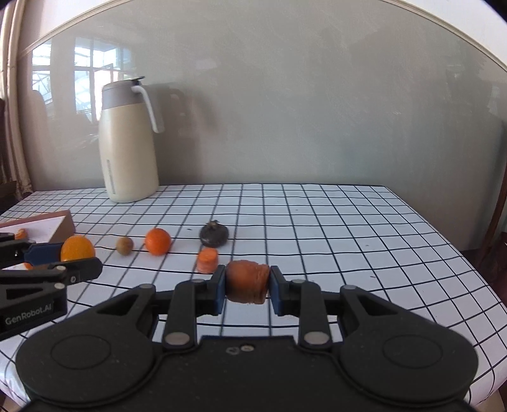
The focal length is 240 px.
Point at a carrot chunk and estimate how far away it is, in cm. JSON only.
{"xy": [247, 280], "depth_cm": 12.6}
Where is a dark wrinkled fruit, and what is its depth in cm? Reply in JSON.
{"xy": [214, 236], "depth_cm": 33.8}
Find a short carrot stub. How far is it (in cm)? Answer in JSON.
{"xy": [207, 260], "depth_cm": 28.5}
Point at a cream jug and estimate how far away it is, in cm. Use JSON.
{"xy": [130, 142], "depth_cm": 44.6}
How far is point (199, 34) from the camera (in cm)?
44.9
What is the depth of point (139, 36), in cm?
44.4
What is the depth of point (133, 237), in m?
0.370
